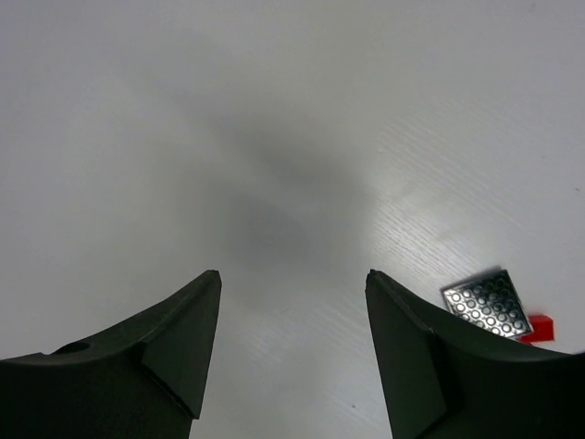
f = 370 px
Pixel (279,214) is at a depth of 28 cm.
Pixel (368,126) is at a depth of 27 cm.
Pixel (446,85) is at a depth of 26 cm.
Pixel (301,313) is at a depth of 29 cm.
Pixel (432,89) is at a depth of 26 cm.
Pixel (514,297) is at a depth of 26 cm.
